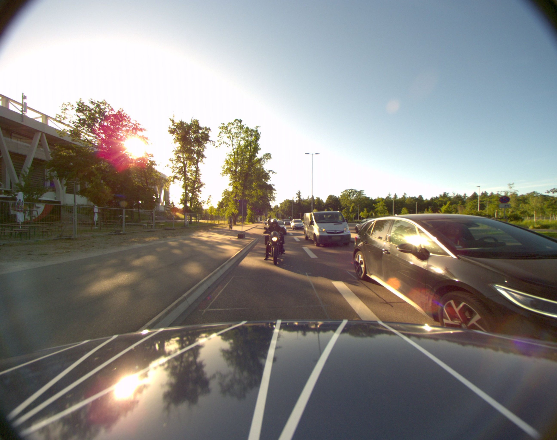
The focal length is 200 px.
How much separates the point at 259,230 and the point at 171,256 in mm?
21091

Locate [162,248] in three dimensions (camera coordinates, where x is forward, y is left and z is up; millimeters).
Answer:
(9926, 5926, -1335)

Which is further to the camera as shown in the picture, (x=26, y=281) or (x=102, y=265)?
(x=102, y=265)

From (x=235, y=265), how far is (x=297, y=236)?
438 inches

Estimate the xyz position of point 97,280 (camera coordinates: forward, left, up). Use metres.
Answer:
(4.90, 4.55, -1.46)

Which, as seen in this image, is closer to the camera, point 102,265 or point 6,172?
point 102,265

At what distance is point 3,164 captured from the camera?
47302 mm

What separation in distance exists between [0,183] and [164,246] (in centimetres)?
8011

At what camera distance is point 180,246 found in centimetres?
1076

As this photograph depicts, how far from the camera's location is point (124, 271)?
5.70 metres

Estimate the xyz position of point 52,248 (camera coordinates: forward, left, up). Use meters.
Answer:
(9.21, 10.71, -1.22)

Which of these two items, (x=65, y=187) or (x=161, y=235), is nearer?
(x=161, y=235)

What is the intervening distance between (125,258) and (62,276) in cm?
240

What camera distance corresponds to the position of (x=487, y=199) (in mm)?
25047

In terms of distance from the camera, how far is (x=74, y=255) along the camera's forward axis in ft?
25.5

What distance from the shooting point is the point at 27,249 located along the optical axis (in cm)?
866

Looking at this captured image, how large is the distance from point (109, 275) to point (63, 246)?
7558 millimetres

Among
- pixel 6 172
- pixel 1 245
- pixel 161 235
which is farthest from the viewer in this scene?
pixel 6 172

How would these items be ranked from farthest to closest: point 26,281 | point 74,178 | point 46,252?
1. point 74,178
2. point 46,252
3. point 26,281

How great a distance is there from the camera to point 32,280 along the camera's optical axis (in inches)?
188

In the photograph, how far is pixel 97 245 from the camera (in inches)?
404

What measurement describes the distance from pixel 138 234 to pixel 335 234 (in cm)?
1632

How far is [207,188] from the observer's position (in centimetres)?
3477
